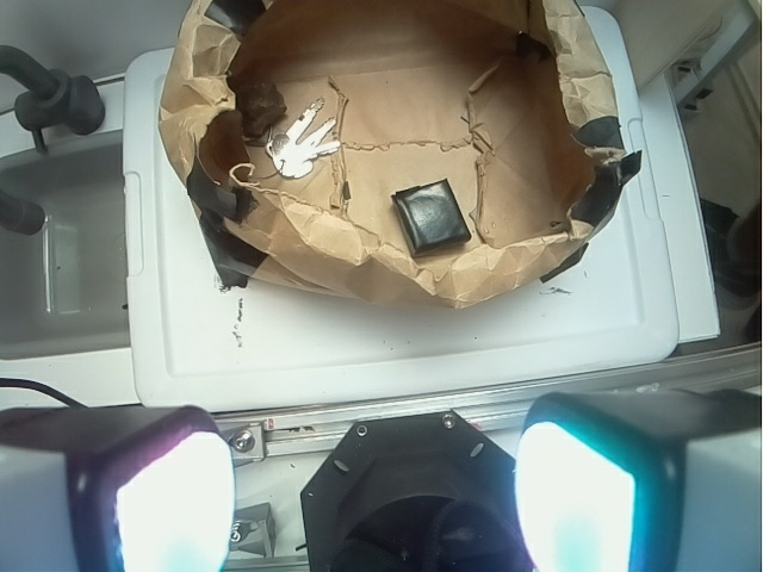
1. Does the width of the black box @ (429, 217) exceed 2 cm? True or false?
true
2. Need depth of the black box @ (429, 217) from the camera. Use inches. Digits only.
10.9
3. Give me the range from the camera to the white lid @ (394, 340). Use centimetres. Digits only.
28.9
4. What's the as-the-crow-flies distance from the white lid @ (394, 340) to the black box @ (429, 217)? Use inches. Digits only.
3.6
